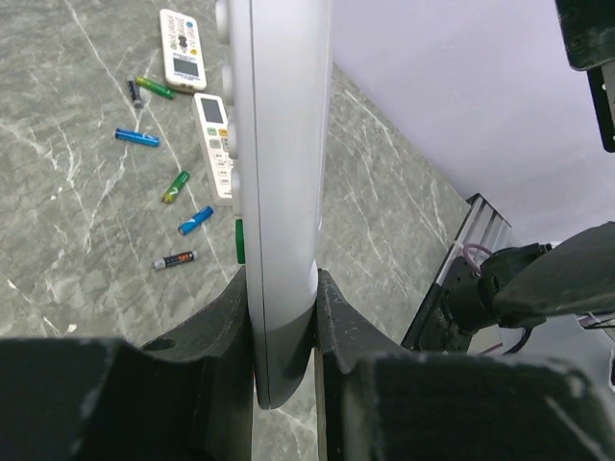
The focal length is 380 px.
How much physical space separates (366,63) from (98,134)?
19.81 inches

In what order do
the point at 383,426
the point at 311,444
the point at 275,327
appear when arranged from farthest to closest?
the point at 311,444
the point at 275,327
the point at 383,426

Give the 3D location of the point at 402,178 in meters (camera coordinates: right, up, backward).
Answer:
(0.159, 0.091, -0.625)

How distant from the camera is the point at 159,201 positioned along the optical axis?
1.272 ft

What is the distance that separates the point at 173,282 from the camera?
356 millimetres

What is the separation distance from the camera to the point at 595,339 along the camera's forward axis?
0.698 meters

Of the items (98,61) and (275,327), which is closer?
(275,327)

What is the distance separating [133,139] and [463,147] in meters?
0.560

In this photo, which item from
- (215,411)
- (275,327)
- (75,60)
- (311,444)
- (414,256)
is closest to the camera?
(215,411)

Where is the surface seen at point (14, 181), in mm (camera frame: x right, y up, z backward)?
(-256, 45, -327)

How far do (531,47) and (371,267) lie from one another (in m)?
0.415

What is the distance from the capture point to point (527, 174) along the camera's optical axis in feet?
2.158

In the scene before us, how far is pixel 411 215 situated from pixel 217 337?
544 mm

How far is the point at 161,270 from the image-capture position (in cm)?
35.7

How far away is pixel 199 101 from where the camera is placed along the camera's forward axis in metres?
0.452

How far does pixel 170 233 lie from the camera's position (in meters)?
0.378

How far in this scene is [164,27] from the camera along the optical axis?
0.476 m

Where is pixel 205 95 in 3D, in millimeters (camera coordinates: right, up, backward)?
(-124, 169, -461)

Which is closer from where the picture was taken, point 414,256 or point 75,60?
point 75,60

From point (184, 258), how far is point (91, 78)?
23.7cm

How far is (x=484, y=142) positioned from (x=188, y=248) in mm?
551

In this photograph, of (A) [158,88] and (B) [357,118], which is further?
(B) [357,118]

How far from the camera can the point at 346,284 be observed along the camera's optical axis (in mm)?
459
